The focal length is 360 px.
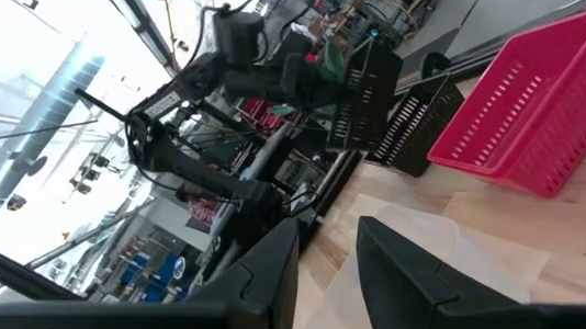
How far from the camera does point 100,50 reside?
140.54 inches

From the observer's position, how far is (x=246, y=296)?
6.1 centimetres

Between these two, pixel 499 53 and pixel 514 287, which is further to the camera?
pixel 499 53

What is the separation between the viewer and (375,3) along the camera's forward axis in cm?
376.3

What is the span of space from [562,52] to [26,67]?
147.74 inches

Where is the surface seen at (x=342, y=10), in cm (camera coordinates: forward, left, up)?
(374.9, -52.0, 160.9)

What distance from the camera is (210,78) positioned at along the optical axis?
57.1 cm

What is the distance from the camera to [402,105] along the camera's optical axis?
0.594 m

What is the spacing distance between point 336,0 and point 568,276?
12.883 ft

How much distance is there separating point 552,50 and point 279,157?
1071mm

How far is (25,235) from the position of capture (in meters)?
3.313

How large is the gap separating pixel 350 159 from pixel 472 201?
1.544 ft

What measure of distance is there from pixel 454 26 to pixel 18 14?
355.3 centimetres

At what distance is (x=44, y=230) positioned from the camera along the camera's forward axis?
11.204ft

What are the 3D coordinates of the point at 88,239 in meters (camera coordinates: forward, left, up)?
(3.502, 2.026, -0.744)

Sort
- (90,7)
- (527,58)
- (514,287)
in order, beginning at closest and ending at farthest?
(514,287) → (527,58) → (90,7)

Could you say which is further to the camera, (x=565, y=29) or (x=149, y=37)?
(x=149, y=37)

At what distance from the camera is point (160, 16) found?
3.435 m

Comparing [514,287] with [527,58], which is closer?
[514,287]

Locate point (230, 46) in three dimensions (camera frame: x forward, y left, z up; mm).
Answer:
(540, 93, 177)

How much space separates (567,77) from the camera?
0.261m

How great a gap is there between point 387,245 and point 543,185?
0.860 ft

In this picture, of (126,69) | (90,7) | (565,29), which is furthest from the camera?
(126,69)
